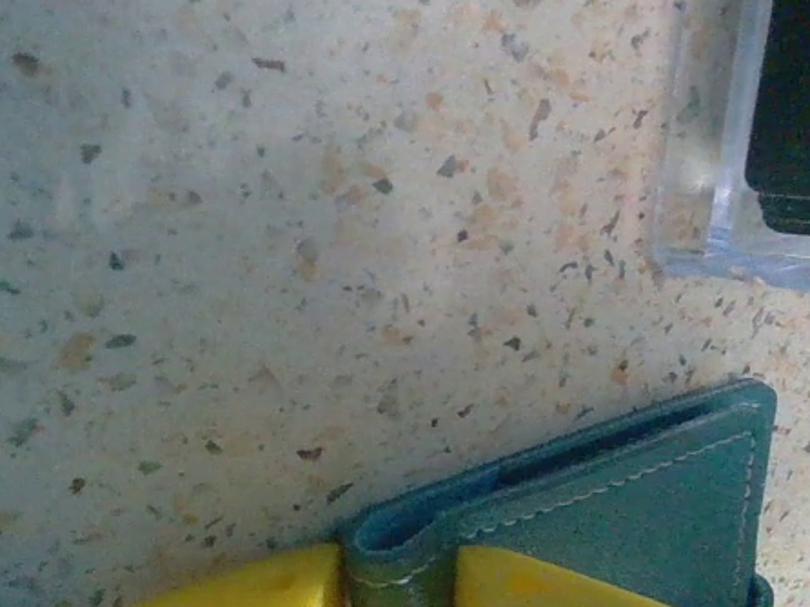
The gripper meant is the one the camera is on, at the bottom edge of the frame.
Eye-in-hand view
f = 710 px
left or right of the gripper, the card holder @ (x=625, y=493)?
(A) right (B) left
(A)
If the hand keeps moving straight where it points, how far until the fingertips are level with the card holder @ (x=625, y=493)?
1.1 cm
